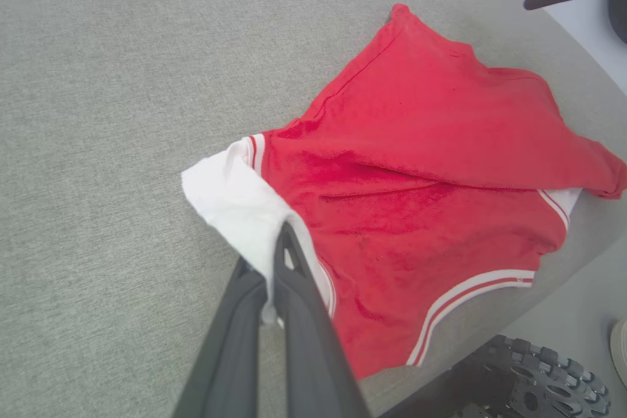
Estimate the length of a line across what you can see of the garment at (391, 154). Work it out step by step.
Physical size ~ 23.4 cm
Edges: (330, 82), (505, 286)
Apparent size = sqrt((505 - 330)**2 + (286 - 82)**2) = 269 px
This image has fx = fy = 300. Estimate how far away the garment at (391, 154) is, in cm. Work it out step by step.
Distance from the camera = focal length * physical size / apparent size = 300 * 23.4 / 269 = 26.1 cm
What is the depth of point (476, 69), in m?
0.326
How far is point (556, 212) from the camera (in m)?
0.283
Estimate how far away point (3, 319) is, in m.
0.163
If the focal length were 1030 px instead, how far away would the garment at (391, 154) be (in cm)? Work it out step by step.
Distance from the camera = focal length * physical size / apparent size = 1030 * 23.4 / 269 = 89.6 cm
